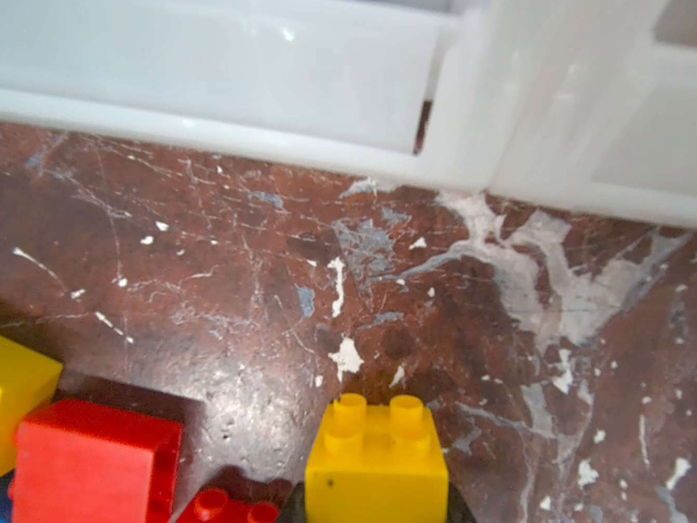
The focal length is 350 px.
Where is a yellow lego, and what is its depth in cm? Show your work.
Pixel: (378, 474)
Edge pixels: (306, 501), (446, 501)
Span in pixels = 446 − 306 = 140 px
True span ≈ 3.1 cm
Depth = focal length × true span / span in pixels = 350 × 3.1 / 140 = 7.8 cm
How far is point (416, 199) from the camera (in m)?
0.102
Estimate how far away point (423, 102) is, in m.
0.061
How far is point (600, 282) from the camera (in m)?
0.103
